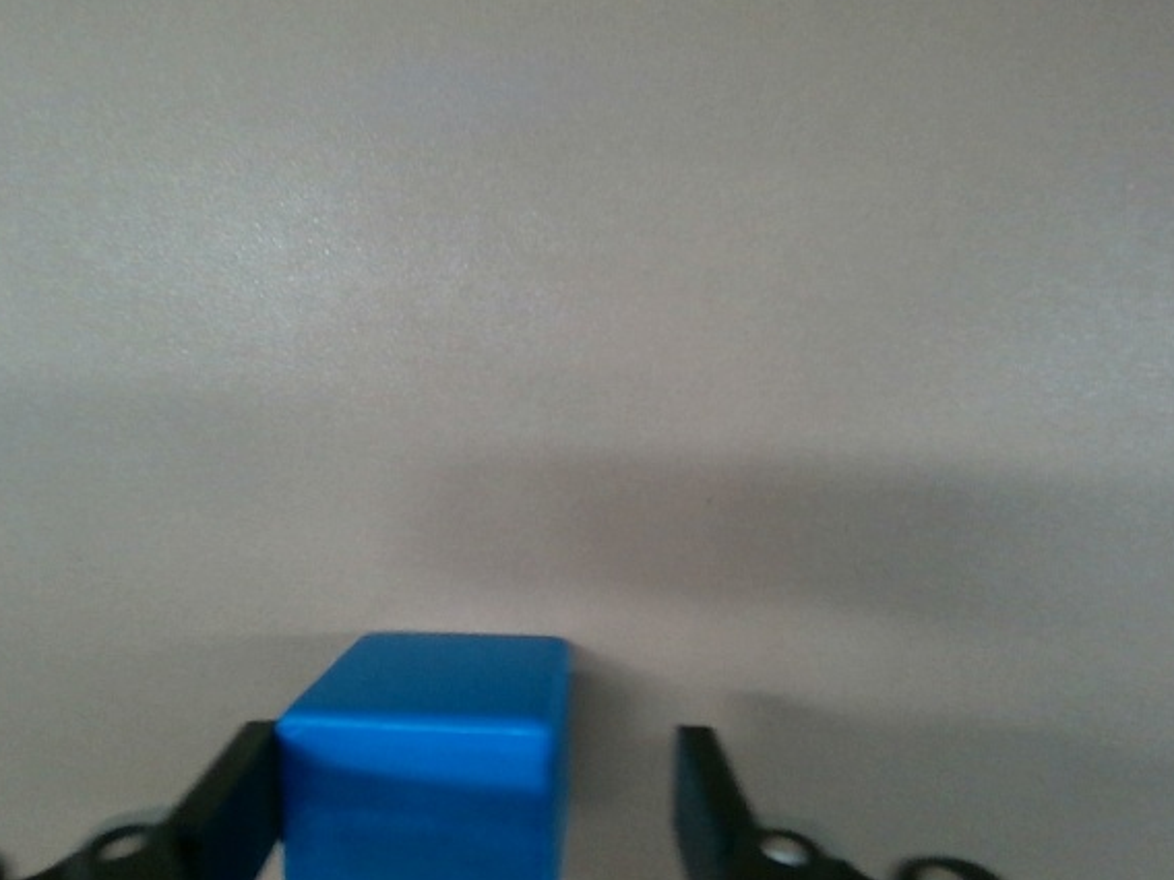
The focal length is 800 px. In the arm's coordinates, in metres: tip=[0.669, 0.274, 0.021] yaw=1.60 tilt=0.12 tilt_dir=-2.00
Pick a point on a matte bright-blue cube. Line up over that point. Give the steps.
Matte bright-blue cube: pixel (424, 794)
Going straight down, the gripper lands at: (487, 756)
Offset right in the picture ~ -0.006 m
Offset up in the picture ~ 0.005 m, ignoring height (the point only appears below the landing spot because of the viewpoint)
Picture right, in the arm's axes = (cos(yaw), sin(yaw)) = (cos(1.60), sin(1.60)) = (-0.029, 1.000)
Picture up, in the arm's axes = (-sin(yaw), cos(yaw)) = (-1.000, -0.029)
Move = offset right * picture right + offset up * picture up = -0.006 * (-0.029, 1.000) + 0.005 * (-1.000, -0.029) = (-0.005, -0.006) m
New position = tip + move = (0.669, 0.274) + (-0.005, -0.006) = (0.664, 0.268) m
Length of the move = sqrt((-0.005)**2 + (-0.006)**2) = 0.008 m
Already lined up (within 0.02 m)? 0.008 < 0.02, so yes
